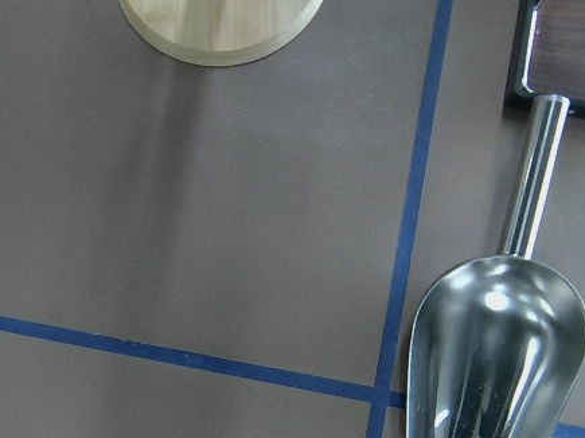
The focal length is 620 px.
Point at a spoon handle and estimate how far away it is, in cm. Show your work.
Position in the image: (549, 108)
Edge pixels: (516, 254), (552, 95)
Span in pixels = √((552 − 516)² + (254 − 95)²) = 163 px
True span ≈ 9.3 cm
Distance = focal length × true span / span in pixels = 620 × 9.3 / 163 = 35.4 cm
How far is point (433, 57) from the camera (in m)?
0.420
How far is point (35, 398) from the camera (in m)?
0.414
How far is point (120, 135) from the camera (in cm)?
43.0
